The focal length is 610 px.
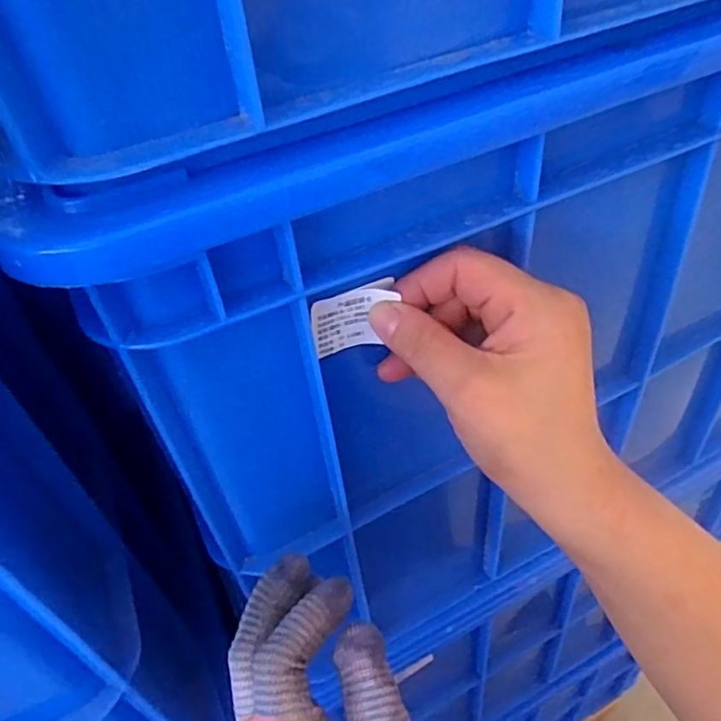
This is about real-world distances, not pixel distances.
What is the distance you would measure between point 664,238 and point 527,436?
0.18m

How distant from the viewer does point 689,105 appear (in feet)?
0.95

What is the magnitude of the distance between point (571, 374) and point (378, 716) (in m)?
0.16

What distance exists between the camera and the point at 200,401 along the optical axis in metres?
0.26

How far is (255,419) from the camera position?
0.28 m

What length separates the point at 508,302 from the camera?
0.23 m

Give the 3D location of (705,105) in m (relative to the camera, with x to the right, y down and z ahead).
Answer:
(0.164, -0.121, 0.288)

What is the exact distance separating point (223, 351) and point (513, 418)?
118 millimetres

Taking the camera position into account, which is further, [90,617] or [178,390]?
[90,617]

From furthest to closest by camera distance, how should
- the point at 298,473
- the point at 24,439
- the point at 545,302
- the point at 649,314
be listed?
the point at 649,314, the point at 298,473, the point at 24,439, the point at 545,302

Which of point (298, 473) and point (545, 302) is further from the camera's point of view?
point (298, 473)

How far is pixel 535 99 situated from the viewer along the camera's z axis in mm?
225

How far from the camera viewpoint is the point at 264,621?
27.3 centimetres

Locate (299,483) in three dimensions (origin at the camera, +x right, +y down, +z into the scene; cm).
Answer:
(-3.2, 6.5, 32.2)

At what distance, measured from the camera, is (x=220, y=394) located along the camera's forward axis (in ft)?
0.85

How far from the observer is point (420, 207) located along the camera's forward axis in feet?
0.83

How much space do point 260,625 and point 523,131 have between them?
236 millimetres

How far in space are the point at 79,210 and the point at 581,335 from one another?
0.18 meters

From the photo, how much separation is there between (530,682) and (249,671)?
2.269 feet

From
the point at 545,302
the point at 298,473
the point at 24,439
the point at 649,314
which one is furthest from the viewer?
the point at 649,314

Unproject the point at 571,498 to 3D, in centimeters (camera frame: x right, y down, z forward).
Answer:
(8.2, 5.4, 23.5)

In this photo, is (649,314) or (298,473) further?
(649,314)

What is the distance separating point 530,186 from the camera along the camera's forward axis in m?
0.25
